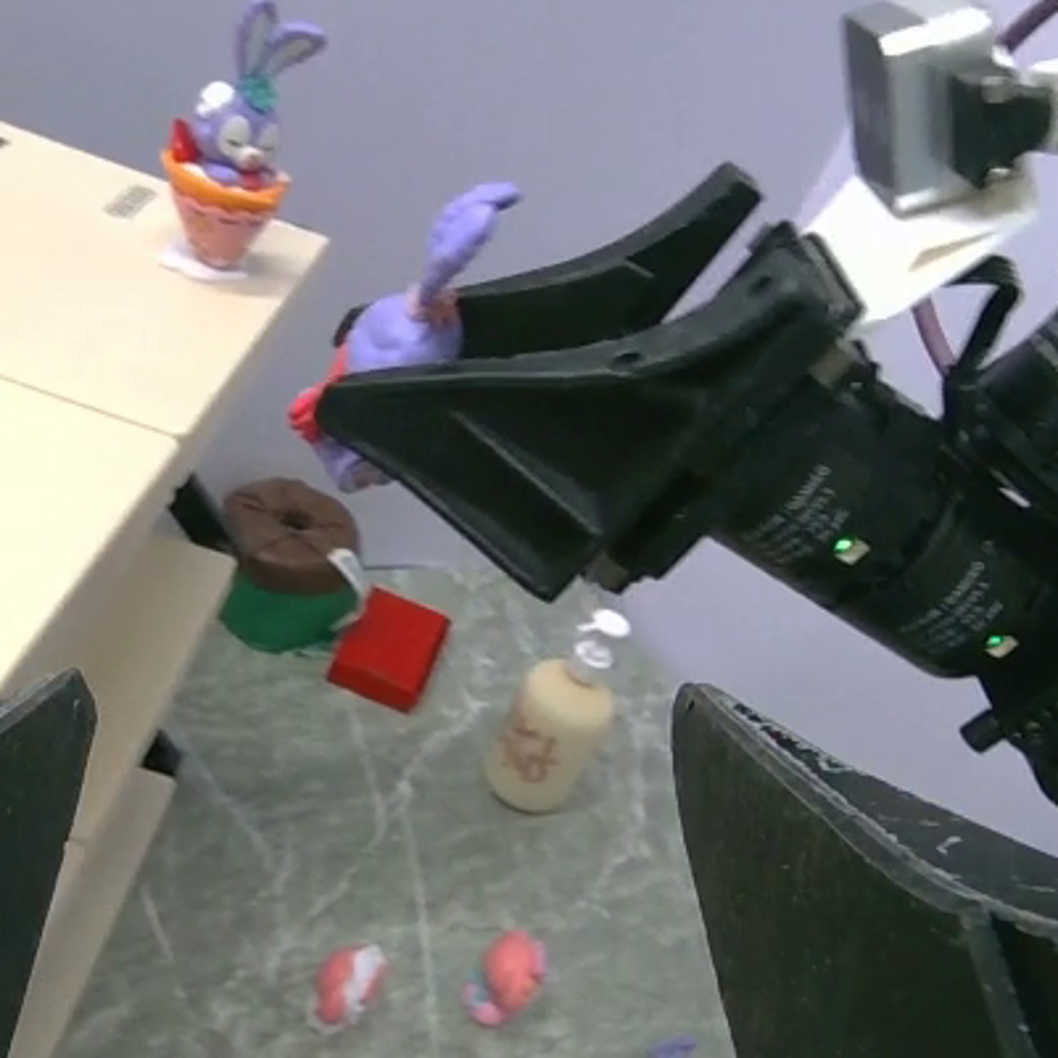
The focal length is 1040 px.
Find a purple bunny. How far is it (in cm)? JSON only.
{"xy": [230, 125], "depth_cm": 39.9}
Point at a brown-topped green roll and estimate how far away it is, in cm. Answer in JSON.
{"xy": [283, 521], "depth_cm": 89.7}
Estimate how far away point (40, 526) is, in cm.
27.9
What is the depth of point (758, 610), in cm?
105.4
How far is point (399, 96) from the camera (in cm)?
76.0
